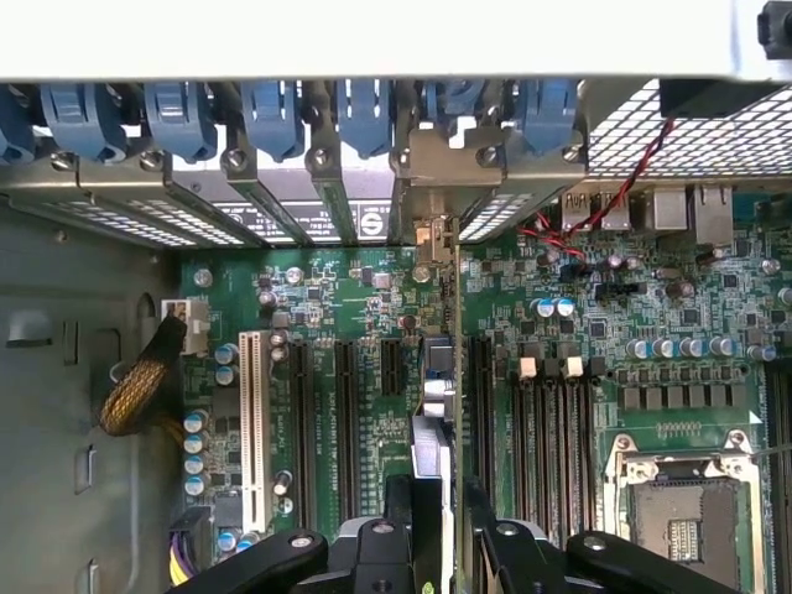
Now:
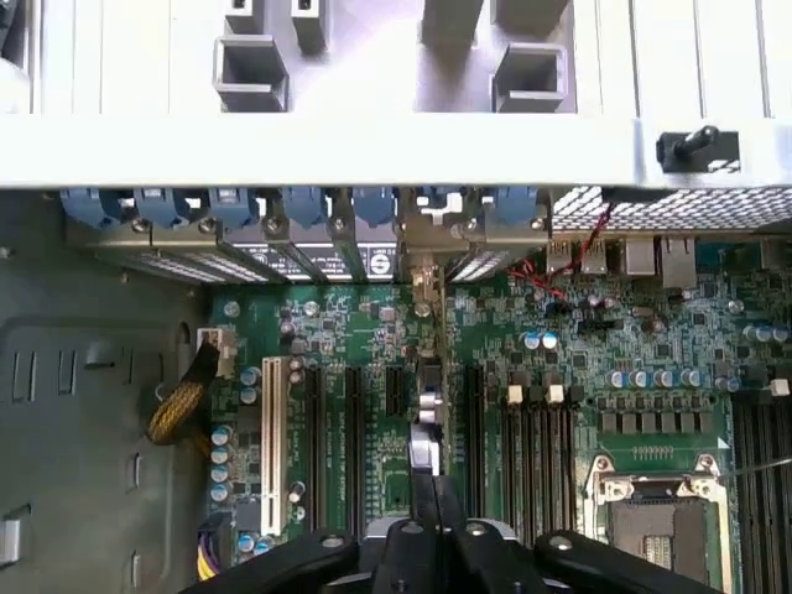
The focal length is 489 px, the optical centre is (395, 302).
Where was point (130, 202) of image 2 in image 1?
[46, 130]
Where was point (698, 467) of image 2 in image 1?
[728, 444]
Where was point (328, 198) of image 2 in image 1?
[305, 124]
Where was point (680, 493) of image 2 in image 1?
[708, 473]
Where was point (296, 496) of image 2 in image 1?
[282, 488]
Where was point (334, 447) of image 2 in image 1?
[324, 431]
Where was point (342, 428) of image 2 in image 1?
[332, 410]
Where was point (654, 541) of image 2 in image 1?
[679, 526]
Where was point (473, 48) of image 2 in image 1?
out of view
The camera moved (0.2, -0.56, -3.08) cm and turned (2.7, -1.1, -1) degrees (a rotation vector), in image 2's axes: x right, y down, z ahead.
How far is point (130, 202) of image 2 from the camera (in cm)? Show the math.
In image 1: (46, 130)
Lens distortion: small
Without the rotation = (46, 130) rotated by (-2.7, 1.1, 1) degrees = (68, 152)
Disparity in x = 68 - 130 = -62 px
Pixels from centre = 68 - 395 = -327 px
Depth = (focal length · move right - pixels from centre · move ahead) / disparity = (489 · 0.2 - (-327) · (-3.08)) / (-62) = (97.8 - 1007.16) / (-62) = -909.36 / (-62) = 14.7 cm
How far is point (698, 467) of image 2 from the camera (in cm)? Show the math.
In image 1: (728, 444)
Lens distortion: small
Without the rotation = (728, 444) rotated by (-2.7, 1.1, 1) degrees = (744, 478)
Disparity in x = 744 - 698 = 46 px
Pixels from centre = 744 - 395 = 349 px
Depth = (focal length · move right - pixels from centre · move ahead) / disparity = (489 · 0.2 - 349 · (-3.08)) / 46 = (97.8 - (-1074.92)) / 46 = 1172.72 / 46 = 25.5 cm
